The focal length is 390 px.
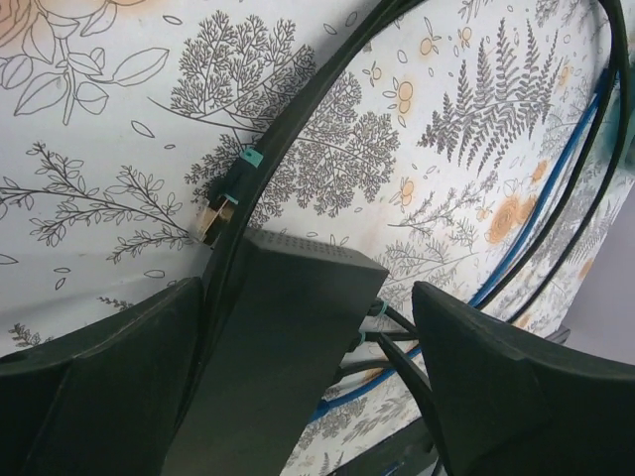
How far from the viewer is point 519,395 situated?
0.242 ft

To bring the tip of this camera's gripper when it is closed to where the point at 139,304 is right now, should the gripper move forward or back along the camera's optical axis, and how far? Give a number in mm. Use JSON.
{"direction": "back", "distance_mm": 37}

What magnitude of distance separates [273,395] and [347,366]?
9.8 cm

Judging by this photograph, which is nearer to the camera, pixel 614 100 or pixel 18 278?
pixel 18 278

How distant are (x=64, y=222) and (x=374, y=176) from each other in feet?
0.494

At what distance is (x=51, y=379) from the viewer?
63mm

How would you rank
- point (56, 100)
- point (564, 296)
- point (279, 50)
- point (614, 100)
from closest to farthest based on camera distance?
point (56, 100) < point (279, 50) < point (614, 100) < point (564, 296)

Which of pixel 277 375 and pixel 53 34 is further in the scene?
pixel 277 375

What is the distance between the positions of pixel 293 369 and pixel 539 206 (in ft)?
1.008

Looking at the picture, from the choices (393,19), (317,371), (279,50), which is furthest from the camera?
(317,371)

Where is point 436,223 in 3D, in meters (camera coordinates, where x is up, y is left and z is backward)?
(0.013, -0.090, -0.277)

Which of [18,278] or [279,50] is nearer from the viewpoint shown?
[18,278]

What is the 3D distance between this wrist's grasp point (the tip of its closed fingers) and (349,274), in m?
0.049

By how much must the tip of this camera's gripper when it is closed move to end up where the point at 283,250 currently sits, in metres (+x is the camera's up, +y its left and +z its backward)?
(0.014, 0.010, -0.012)

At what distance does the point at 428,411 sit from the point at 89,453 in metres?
0.155

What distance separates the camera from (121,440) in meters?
0.087

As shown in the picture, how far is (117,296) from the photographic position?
0.156 meters

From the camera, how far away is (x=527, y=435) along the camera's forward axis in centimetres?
7.1

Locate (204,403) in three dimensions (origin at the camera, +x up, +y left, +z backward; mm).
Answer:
(-70, 46, -168)

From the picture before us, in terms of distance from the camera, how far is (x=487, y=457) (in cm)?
8.7

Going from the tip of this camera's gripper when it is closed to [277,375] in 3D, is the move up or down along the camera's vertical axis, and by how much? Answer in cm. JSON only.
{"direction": "down", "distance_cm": 4.9}

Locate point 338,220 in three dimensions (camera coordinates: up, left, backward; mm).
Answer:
(12, -16, -215)

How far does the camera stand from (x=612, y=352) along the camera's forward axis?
2.123ft

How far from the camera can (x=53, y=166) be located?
12.4 centimetres

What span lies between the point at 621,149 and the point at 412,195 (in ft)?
1.007

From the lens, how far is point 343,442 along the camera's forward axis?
1.120 ft

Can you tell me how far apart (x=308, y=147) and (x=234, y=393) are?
11.8 centimetres
